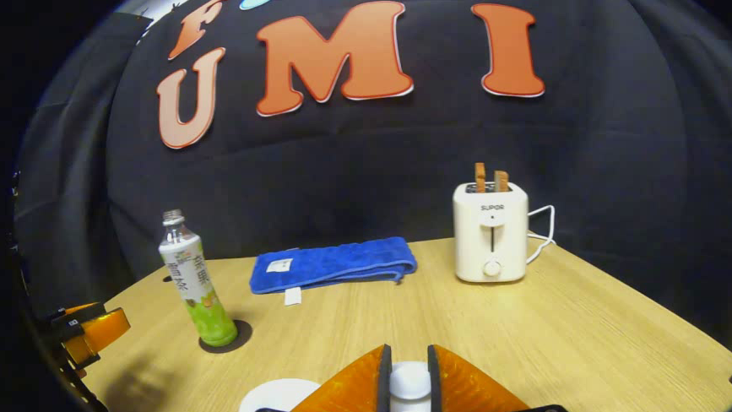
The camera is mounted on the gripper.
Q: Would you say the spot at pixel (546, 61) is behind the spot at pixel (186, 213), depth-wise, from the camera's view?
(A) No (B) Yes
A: (A)
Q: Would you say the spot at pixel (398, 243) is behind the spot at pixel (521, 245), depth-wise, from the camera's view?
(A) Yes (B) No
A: (A)
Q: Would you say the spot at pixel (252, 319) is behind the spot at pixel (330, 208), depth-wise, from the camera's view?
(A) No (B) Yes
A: (A)
